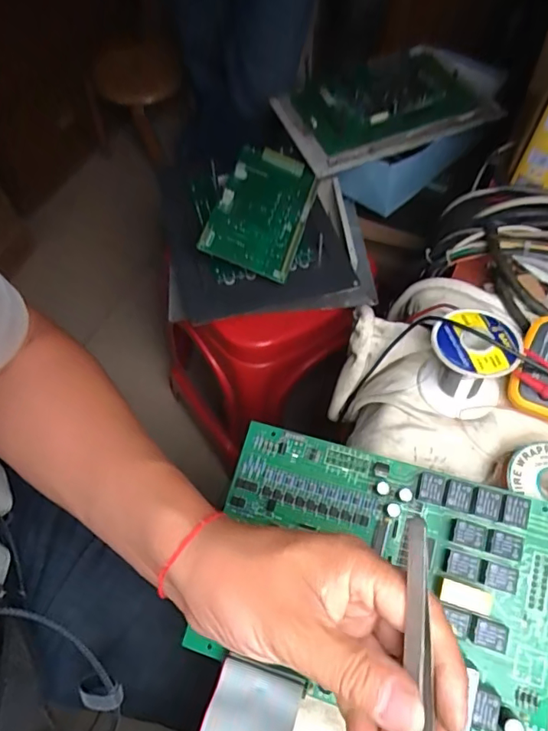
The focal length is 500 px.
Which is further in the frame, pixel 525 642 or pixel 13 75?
pixel 13 75

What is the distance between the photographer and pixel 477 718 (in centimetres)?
29.0

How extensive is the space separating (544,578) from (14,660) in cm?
37.9

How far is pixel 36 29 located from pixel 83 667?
4.728ft

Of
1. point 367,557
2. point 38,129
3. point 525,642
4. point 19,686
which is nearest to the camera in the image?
point 367,557

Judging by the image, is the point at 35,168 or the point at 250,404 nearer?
the point at 250,404

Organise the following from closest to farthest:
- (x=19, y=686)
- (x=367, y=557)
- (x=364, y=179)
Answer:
(x=367, y=557), (x=19, y=686), (x=364, y=179)

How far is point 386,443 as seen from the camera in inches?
16.04

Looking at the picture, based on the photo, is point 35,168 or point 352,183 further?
point 35,168

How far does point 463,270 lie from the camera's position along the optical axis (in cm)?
52.2

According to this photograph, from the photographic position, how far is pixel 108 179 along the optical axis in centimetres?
141.2

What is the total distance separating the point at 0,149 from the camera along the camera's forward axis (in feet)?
4.379

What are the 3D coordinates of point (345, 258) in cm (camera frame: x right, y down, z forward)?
(9.7, -14.4, 67.7)

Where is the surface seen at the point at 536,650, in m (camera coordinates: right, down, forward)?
(0.161, 0.175, 0.308)

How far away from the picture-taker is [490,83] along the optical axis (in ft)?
2.489

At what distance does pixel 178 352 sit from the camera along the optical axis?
1.035m

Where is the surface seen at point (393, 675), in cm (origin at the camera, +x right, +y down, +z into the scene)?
(5.0, 13.0, 21.1)

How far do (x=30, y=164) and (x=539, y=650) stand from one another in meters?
1.520

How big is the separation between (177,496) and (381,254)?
2.419 ft

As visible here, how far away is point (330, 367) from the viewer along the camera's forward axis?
2.793 ft

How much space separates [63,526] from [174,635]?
0.145 metres

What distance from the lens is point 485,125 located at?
719 millimetres

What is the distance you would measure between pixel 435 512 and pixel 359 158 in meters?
0.539
